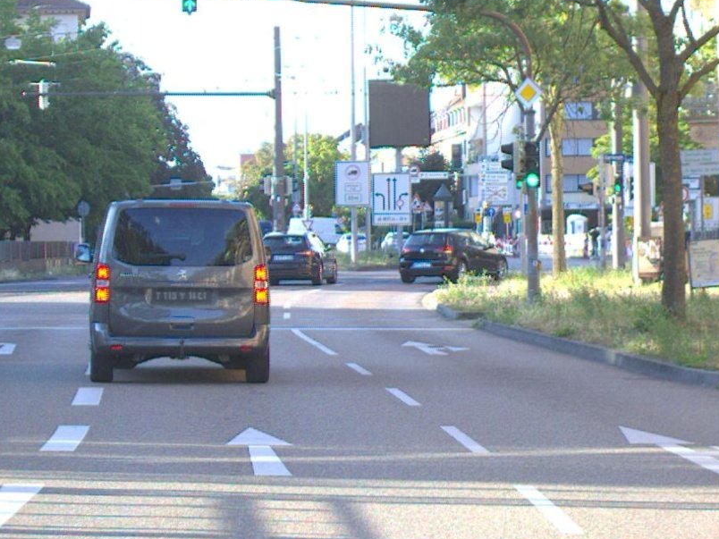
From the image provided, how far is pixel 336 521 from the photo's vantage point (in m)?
16.7

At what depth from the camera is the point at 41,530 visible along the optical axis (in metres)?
16.1

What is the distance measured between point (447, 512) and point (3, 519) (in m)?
2.57

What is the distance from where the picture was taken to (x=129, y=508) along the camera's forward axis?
57.0ft

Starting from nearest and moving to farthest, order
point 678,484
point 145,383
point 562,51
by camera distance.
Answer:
point 678,484, point 145,383, point 562,51

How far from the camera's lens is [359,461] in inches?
833

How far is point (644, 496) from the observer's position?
18.4 m

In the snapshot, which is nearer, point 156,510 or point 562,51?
point 156,510

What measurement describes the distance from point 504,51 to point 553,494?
36.6 m

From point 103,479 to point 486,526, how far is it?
3811 mm

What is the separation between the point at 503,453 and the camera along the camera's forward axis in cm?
2212

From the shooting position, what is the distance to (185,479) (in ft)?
63.9

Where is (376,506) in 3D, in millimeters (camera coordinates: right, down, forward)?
(103, 1359, 17660)

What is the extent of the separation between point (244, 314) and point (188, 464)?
33.1 ft

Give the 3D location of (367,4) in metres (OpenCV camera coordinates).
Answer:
(0.15, -4.60, 53.41)

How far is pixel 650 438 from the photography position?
23.7 meters

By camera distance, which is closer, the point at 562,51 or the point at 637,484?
the point at 637,484

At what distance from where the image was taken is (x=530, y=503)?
58.7 feet

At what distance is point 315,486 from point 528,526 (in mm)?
2870

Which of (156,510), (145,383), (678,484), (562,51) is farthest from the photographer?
(562,51)

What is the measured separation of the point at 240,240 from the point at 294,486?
1176 centimetres

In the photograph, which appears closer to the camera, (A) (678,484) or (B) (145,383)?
(A) (678,484)

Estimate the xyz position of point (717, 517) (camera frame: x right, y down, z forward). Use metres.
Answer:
(2.00, 1.38, 17.14)
